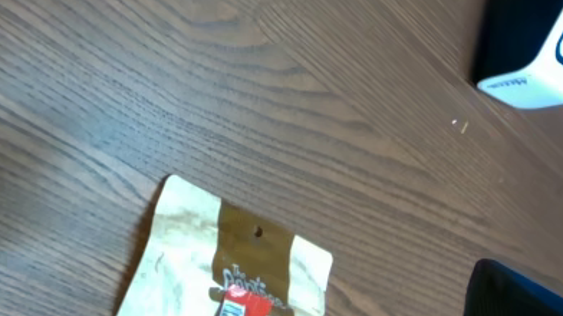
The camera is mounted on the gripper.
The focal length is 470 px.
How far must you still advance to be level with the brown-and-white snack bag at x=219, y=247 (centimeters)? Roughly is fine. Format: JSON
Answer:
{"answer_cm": 16}
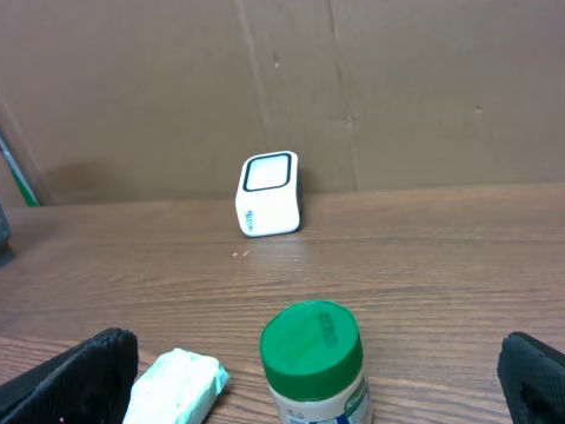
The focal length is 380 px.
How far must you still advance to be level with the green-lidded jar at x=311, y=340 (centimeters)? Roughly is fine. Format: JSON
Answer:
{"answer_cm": 11}
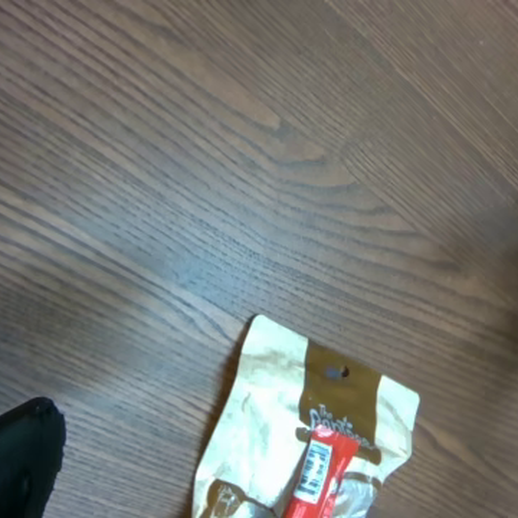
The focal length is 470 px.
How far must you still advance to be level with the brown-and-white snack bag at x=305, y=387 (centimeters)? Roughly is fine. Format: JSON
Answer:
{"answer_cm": 16}
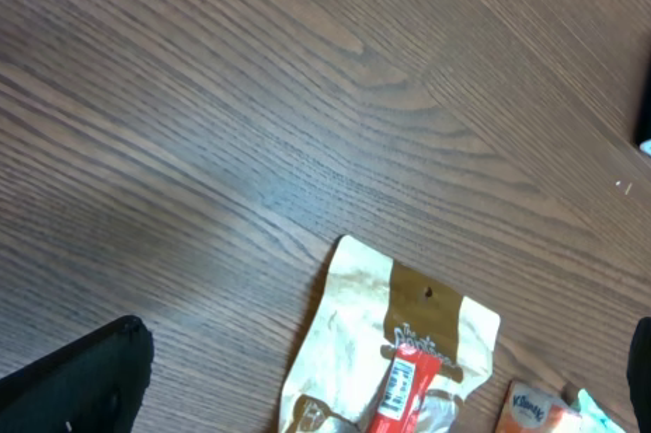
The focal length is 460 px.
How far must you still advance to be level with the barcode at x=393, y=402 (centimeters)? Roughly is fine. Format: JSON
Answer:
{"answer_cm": 11}
